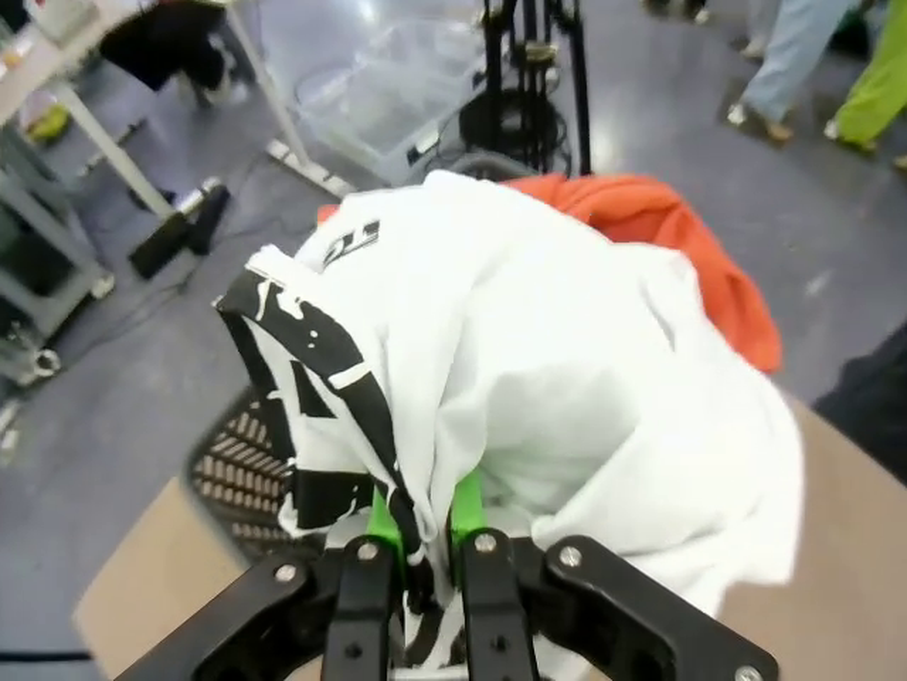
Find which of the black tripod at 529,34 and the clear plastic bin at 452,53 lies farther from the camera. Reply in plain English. Farther: the clear plastic bin
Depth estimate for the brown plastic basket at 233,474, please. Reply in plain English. Its depth is about 0.324 meters.
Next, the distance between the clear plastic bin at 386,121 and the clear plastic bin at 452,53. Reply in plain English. 0.449 meters or so.
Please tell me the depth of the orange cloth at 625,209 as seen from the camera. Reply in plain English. It's roughly 0.287 meters from the lens.
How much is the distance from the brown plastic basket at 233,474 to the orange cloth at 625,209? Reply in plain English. ~0.305 meters
